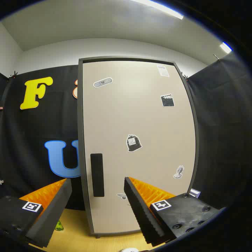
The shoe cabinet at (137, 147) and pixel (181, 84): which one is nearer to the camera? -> The shoe cabinet at (137, 147)
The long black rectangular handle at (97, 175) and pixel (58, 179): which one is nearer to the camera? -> The long black rectangular handle at (97, 175)
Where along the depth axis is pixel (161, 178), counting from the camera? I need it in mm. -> Approximately 308mm
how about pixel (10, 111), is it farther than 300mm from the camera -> Yes
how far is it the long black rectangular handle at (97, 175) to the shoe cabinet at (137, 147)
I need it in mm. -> Approximately 141mm
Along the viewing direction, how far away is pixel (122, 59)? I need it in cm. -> Approximately 37.0cm
